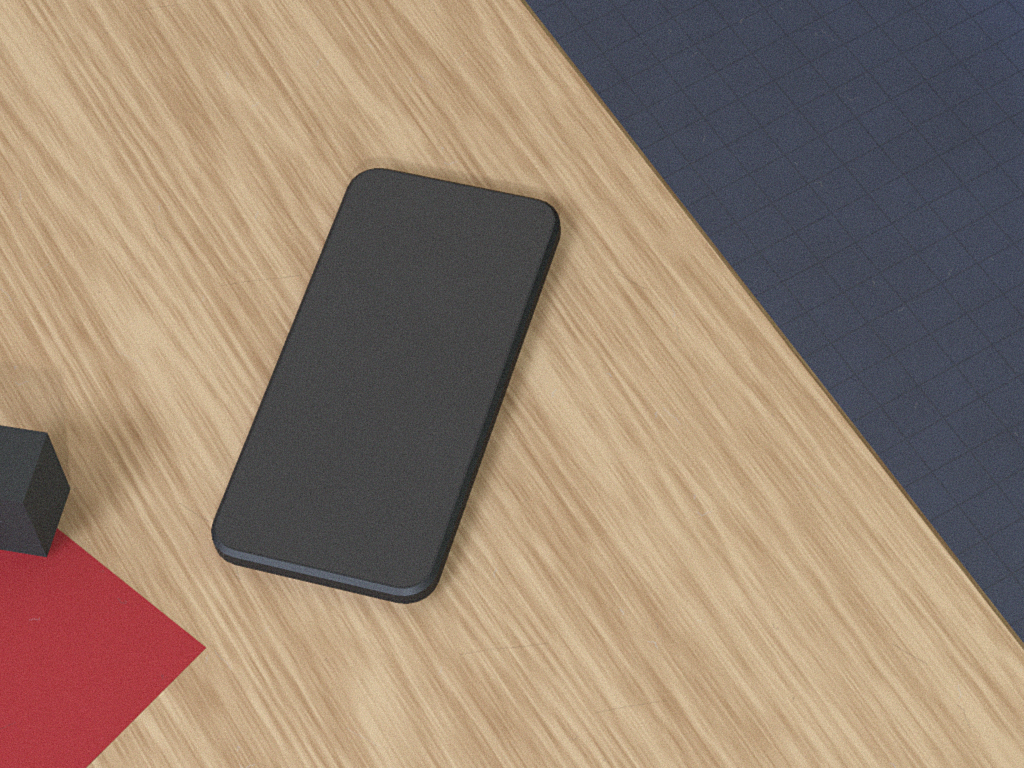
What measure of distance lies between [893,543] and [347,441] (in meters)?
0.16

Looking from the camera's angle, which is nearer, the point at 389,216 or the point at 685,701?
the point at 685,701

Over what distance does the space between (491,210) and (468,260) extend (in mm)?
20

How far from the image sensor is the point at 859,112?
1.91m

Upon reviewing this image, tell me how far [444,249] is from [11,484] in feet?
0.51

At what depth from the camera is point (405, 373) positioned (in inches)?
34.46

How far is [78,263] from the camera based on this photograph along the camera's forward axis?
3.007 ft

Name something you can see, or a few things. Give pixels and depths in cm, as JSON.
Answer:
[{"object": "phone", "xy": [388, 386], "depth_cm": 87.3}]

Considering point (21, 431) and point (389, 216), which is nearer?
point (21, 431)

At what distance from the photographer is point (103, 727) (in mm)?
829

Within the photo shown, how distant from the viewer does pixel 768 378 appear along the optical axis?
0.87 metres

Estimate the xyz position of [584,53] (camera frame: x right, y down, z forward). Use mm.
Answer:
(49, -222, 1958)

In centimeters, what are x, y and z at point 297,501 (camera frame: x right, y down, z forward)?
(-6.3, 3.4, 85.5)

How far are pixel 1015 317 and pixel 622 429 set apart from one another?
39.11 inches

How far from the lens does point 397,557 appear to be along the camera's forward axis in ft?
2.76

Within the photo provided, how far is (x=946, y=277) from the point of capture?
1.84 m

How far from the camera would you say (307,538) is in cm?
84.8
